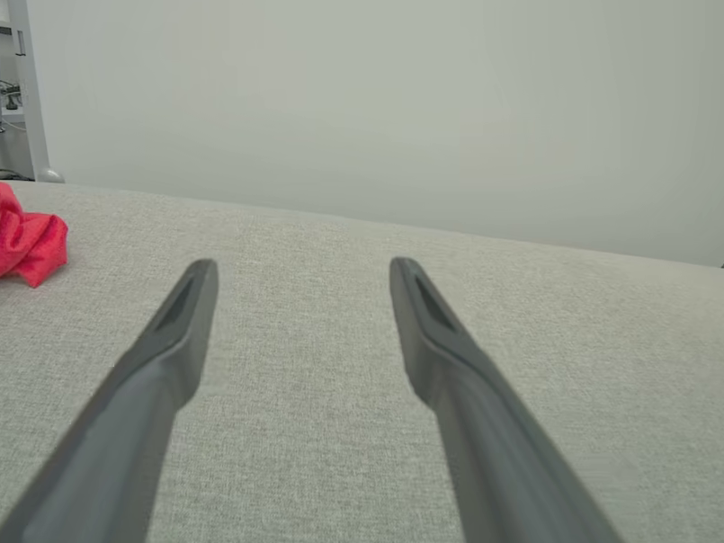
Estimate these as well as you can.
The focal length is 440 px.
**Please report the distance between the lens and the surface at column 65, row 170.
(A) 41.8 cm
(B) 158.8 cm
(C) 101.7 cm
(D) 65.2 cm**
D

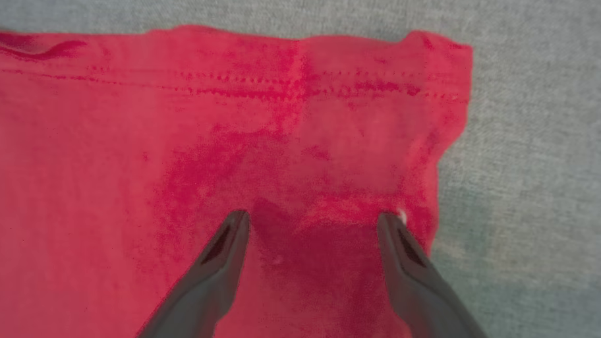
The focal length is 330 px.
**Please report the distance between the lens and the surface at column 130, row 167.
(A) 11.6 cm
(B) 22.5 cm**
A

